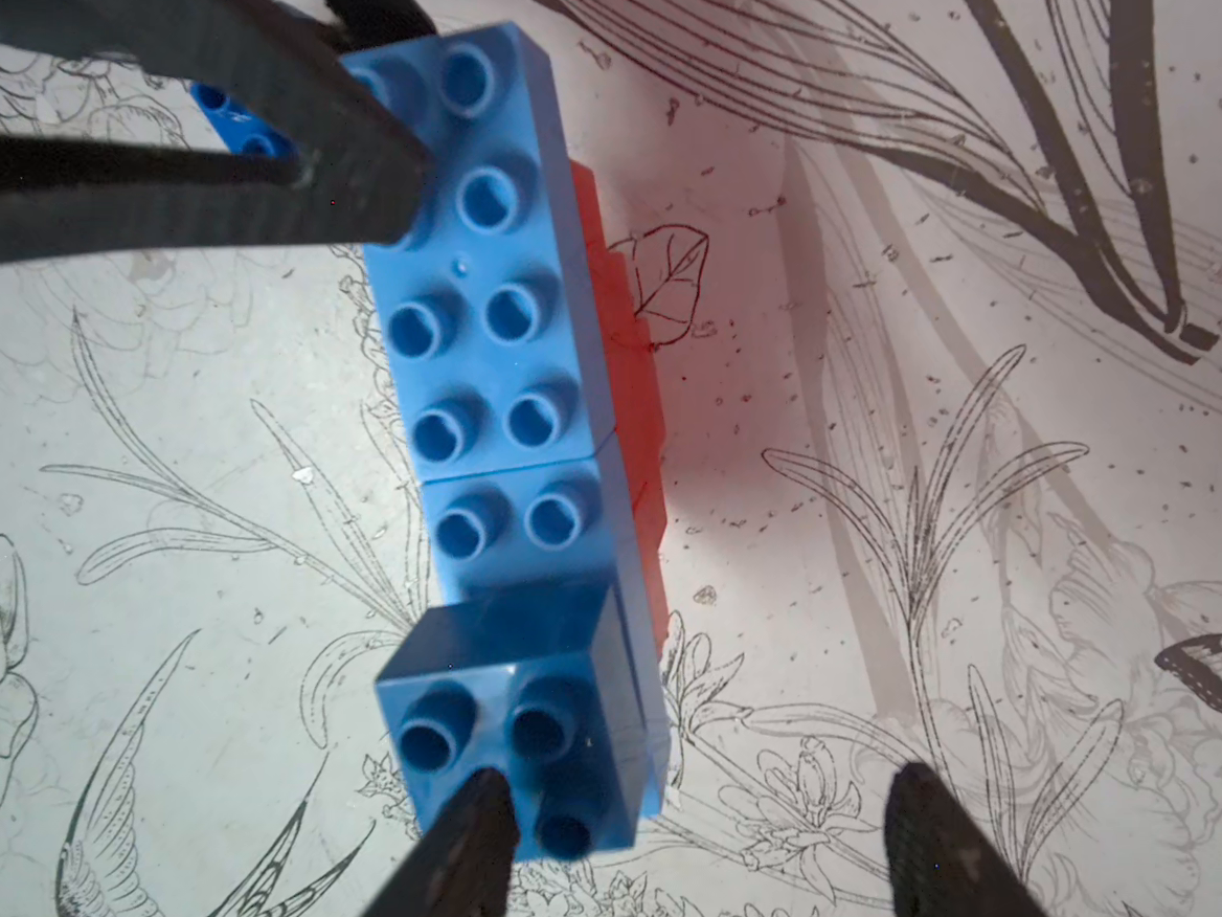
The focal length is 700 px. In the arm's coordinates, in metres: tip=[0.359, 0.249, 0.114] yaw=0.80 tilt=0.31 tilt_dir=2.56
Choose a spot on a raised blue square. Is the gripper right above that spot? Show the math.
Raised blue square: pixel (515, 715)
Going straight down, the gripper lands at: (726, 536)
Gap right in the picture ≈ -0.025 m
Gap up in the picture ≈ 0.012 m, after correcting for the viewing angle (in raw pixels, the point is below the landing spot)
Picture right, in the arm's axes = (cos(yaw), sin(yaw)) = (cos(0.80), sin(0.80)) = (0.697, 0.717)
Picture up, in the arm's axes = (-sin(yaw), cos(yaw)) = (-0.717, 0.697)
Move = gap right × picture right + gap up × picture up = -0.025 × (0.697, 0.717) + 0.012 × (-0.717, 0.697) = (-0.026, -0.010) m
Goal = tip + move = (0.359, 0.249) + (-0.026, -0.010) = (0.333, 0.239) m
Length of the move = √((-0.026)² + (-0.010)²) = 0.028 m
Lined up (within 0.02 m)? 0.028 ≥ 0.02, so no
